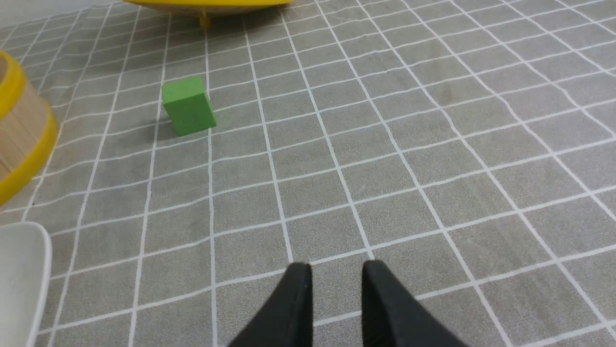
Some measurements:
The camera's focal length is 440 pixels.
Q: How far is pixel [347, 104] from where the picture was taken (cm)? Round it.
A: ~39 cm
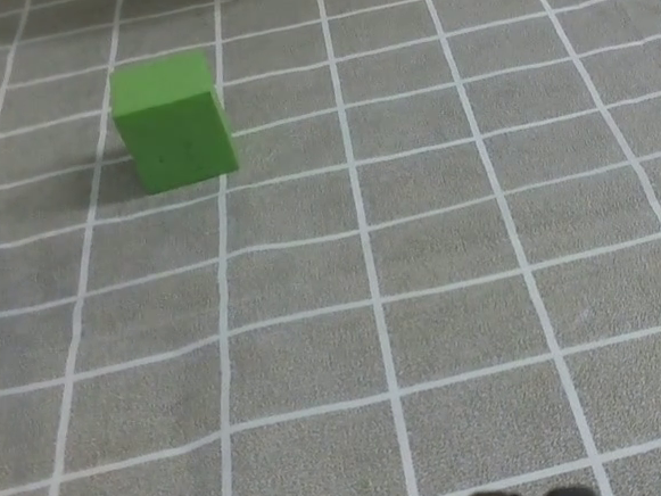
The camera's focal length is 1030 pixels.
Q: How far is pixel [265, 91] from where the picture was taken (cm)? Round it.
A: ~45 cm
